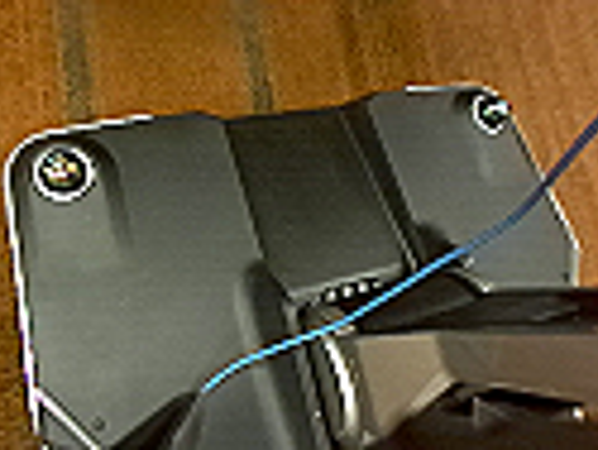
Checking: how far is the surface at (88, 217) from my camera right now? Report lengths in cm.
41
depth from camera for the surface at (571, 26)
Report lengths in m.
1.18
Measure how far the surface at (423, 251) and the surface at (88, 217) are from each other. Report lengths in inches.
14
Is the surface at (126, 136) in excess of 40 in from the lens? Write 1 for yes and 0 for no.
0
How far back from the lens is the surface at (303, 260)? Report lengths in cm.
50
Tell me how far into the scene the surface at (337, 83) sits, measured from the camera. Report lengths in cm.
90
